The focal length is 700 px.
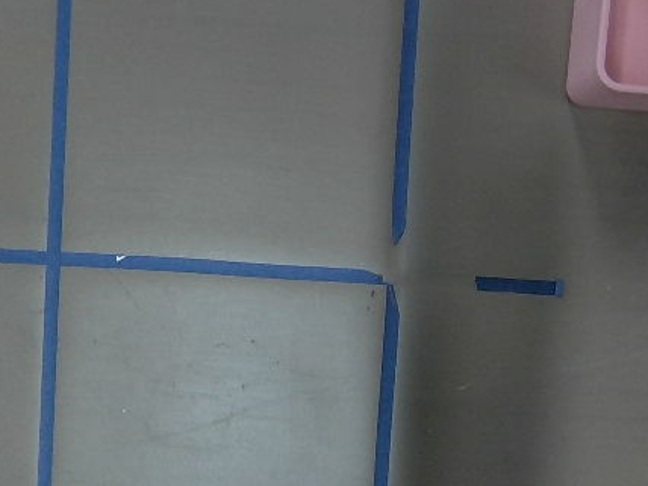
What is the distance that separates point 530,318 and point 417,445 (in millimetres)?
120

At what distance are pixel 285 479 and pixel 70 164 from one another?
0.882 feet

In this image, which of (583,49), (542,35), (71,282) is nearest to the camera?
(583,49)

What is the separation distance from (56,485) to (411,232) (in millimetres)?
312

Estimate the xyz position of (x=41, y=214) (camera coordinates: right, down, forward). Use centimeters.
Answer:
(-19.8, -2.0, 50.8)

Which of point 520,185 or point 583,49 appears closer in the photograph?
point 583,49

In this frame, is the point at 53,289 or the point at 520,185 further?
the point at 53,289

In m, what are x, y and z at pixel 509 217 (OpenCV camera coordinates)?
(0.128, -0.018, 0.480)

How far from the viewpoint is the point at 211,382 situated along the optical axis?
50.2 centimetres

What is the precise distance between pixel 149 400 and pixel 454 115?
0.294 meters

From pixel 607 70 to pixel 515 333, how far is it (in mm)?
191

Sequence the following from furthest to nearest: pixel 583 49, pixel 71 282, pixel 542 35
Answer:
pixel 71 282
pixel 542 35
pixel 583 49

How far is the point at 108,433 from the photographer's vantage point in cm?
51.0

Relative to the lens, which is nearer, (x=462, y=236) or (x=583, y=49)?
(x=583, y=49)

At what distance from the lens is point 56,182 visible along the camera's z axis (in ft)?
1.660

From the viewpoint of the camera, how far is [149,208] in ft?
1.644

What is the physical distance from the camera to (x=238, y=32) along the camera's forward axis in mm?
491

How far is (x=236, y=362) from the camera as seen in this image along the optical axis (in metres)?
0.500

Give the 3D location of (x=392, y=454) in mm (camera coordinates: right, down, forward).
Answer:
(49, 150, 493)

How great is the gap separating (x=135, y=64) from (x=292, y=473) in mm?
307

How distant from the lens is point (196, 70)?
19.46 inches

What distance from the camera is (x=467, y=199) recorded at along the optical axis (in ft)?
1.580

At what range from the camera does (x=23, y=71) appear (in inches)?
19.87
